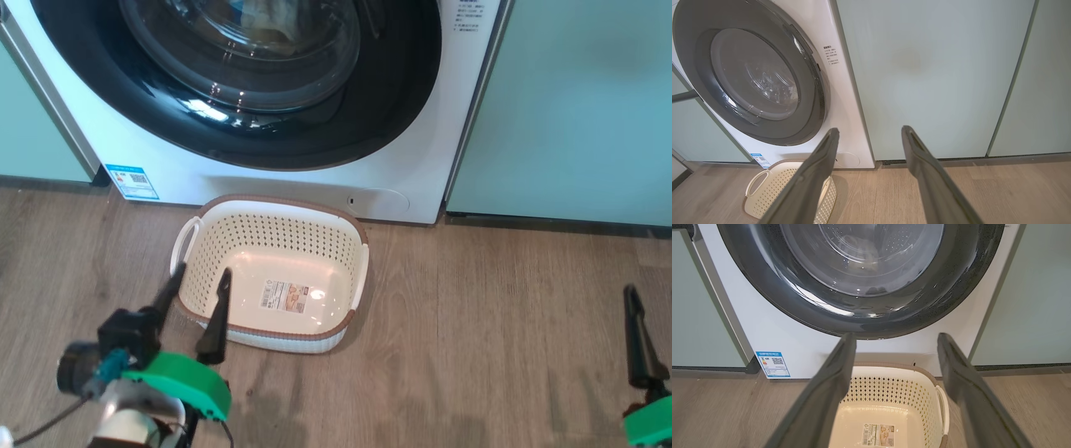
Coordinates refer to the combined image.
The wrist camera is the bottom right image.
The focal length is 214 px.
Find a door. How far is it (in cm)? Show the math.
Pixel: (751, 266)
Edges: (728, 248), (997, 248)
Span in pixels = 997 - 728 = 269 px
Real span ~ 47.1 cm
Distance from the camera = focal length * real span / span in pixels = 214 * 47.1 / 269 = 37.5 cm
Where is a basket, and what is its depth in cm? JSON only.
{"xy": [890, 392], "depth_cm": 59.6}
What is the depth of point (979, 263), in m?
0.399
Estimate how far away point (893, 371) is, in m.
0.558
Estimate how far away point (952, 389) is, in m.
0.078
